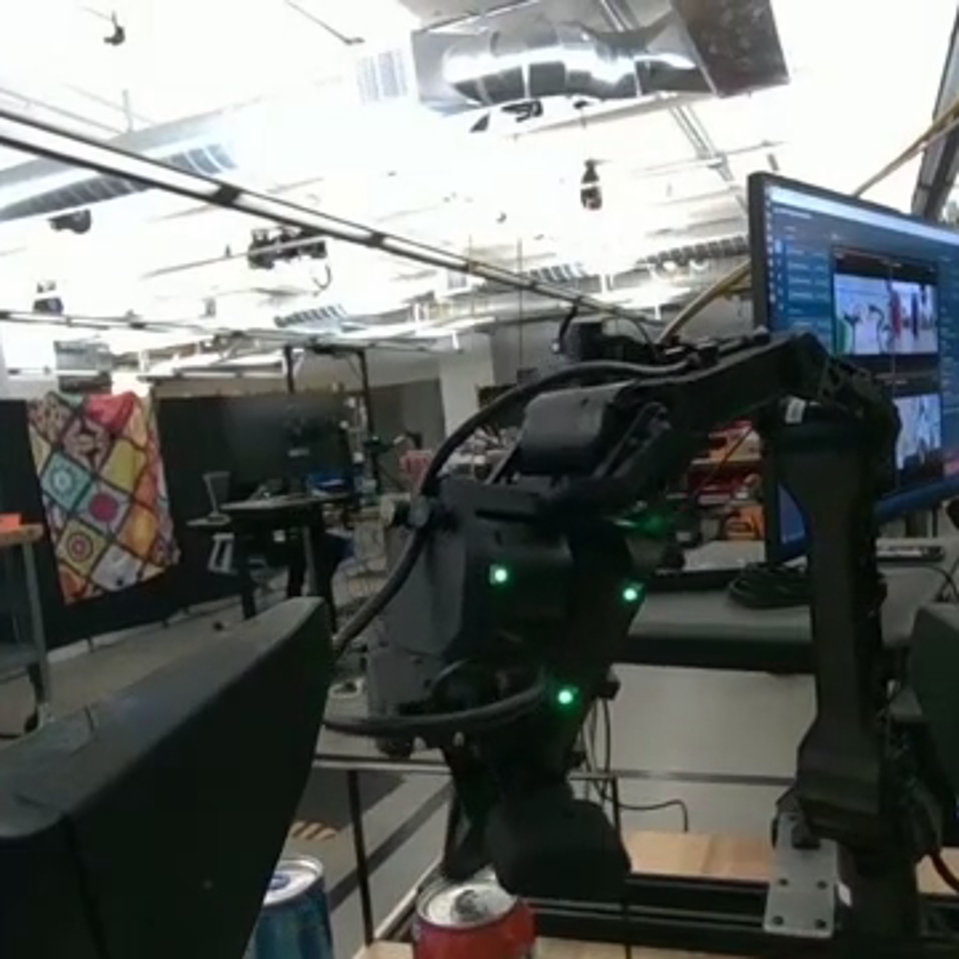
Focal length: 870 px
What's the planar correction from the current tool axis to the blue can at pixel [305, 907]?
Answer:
Move the gripper 14.0 cm to the left and 31.2 cm down.
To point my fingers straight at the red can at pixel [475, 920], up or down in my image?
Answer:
Down, as the camera sees it.
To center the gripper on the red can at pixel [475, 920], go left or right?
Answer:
Easy: left.
